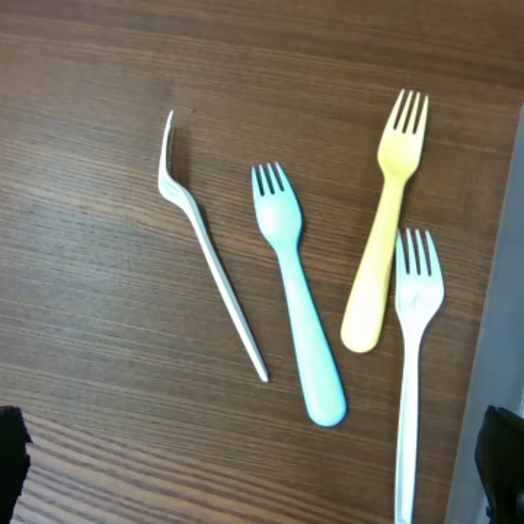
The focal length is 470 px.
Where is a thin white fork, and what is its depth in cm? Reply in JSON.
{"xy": [419, 281], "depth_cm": 26.4}
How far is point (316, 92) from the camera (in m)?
0.299
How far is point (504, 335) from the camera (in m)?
0.248
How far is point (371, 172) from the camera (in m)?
0.290
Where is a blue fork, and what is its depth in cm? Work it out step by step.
Location: (274, 195)
Opposite edges: (266, 166), (333, 424)
Size in pixels = √((333 − 266)² + (424 − 166)²) = 267 px
Physical size ≈ 15.5 cm
Depth = focal length × physical size / size in pixels = 470 × 15.5 / 267 = 27.3 cm
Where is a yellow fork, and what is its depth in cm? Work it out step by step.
Location: (403, 136)
Opposite edges: (358, 352), (412, 92)
Size in pixels = √((412 − 358)² + (352 − 92)²) = 266 px
Physical size ≈ 16.5 cm
Depth = focal length × physical size / size in pixels = 470 × 16.5 / 266 = 29.2 cm
